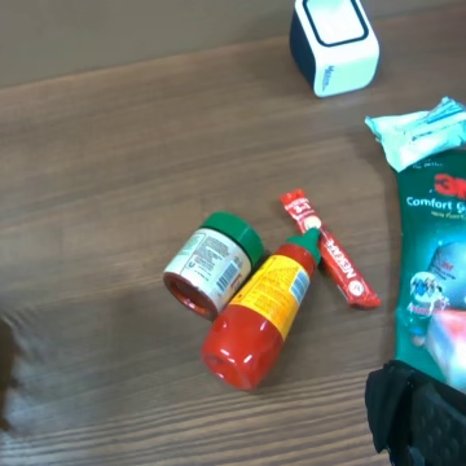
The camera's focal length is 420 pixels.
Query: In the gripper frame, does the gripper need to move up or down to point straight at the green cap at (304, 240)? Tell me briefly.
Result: The gripper should go down.
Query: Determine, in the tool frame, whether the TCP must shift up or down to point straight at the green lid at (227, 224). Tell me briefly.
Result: Go down.
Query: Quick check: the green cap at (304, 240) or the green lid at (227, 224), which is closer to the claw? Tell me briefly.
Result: The green lid is closer.
